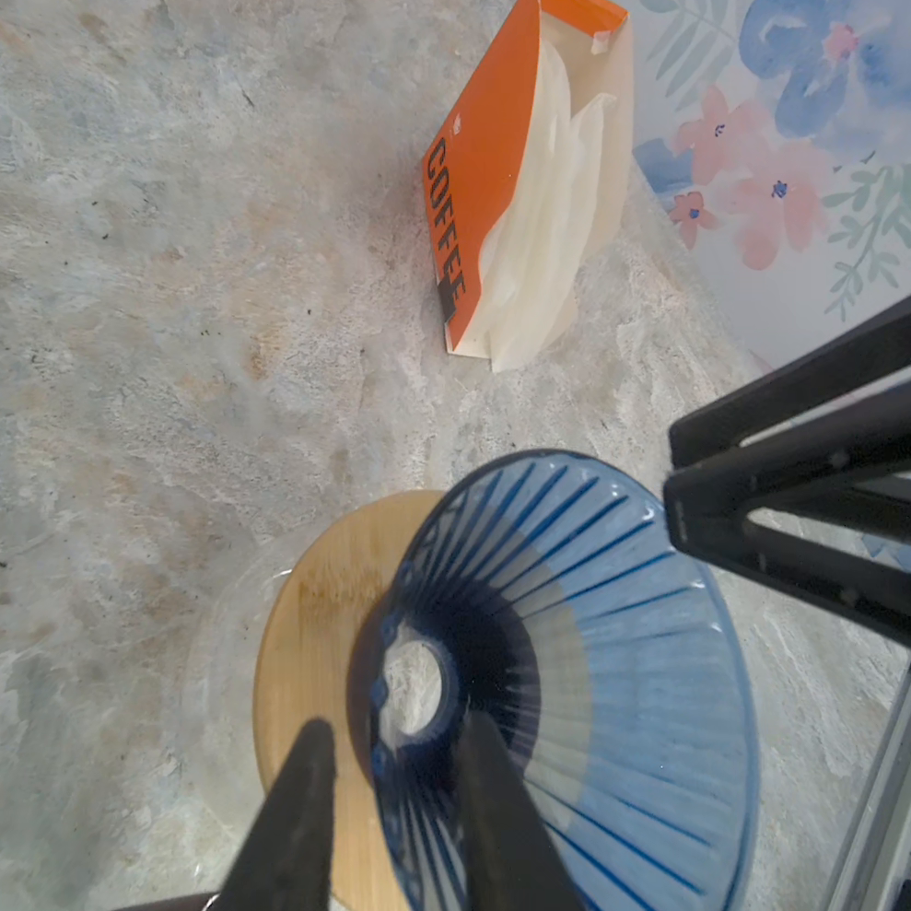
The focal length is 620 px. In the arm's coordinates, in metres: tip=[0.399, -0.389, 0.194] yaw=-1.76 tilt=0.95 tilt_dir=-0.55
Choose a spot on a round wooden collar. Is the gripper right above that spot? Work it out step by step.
Round wooden collar: at (312, 641)
Where the gripper would land: (274, 725)
Error right in the picture ≈ 0.008 m
Error up in the picture ≈ 0.017 m
Picture right, in the arm's axes = (cos(yaw), sin(yaw)) = (cos(-1.76), sin(-1.76)) = (-0.188, -0.982)
Picture up, in the arm's axes = (-sin(yaw), cos(yaw)) = (0.982, -0.188)
Move = error right × picture right + error up × picture up = 0.008 × (-0.188, -0.982) + 0.017 × (0.982, -0.188) = (0.015, -0.011) m
New position = tip + move = (0.399, -0.389) + (0.015, -0.011) = (0.414, -0.400) m
Distance to move = √(0.015² + (-0.011)²) = 0.019 m
Lined up (within 0.02 m)? 0.019 < 0.02, so yes
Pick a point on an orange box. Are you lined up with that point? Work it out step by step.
Orange box: at (475, 181)
Where the gripper would land: (274, 725)
Error right in the picture ≈ 0.109 m
Error up in the picture ≈ 0.234 m
Picture right, in the arm's axes = (cos(yaw), sin(yaw)) = (cos(-1.76), sin(-1.76)) = (-0.188, -0.982)
Picture up, in the arm's axes = (-sin(yaw), cos(yaw)) = (0.982, -0.188)
Move = error right × picture right + error up × picture up = 0.109 × (-0.188, -0.982) + 0.234 × (0.982, -0.188) = (0.209, -0.151) m
New position = tip + move = (0.399, -0.389) + (0.209, -0.151) = (0.608, -0.540) m
Distance to move = √(0.209² + (-0.151)²) = 0.258 m
Lined up (within 0.02 m)? 0.258 ≥ 0.02, so no
